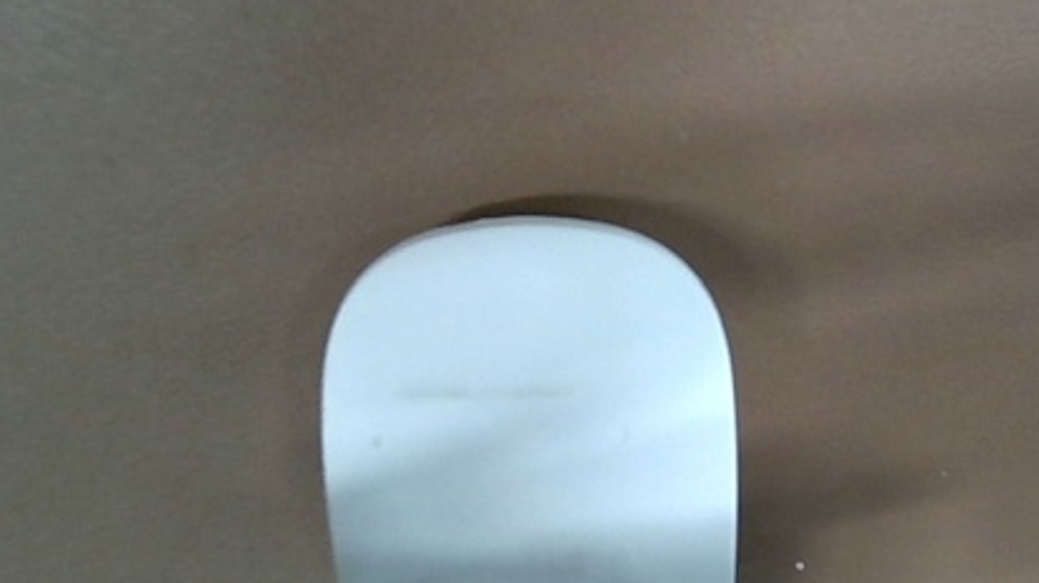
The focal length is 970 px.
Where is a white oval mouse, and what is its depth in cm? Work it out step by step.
Location: (529, 406)
Edge pixels: (329, 505), (737, 505)
Apparent size = 737 - 329 = 408 px
Physical size: about 5.9 cm
Depth = focal length * physical size / apparent size = 970 * 5.9 / 408 = 14.0 cm
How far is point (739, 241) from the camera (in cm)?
14.5
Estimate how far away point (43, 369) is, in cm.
14.7
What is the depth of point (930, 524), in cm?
17.1
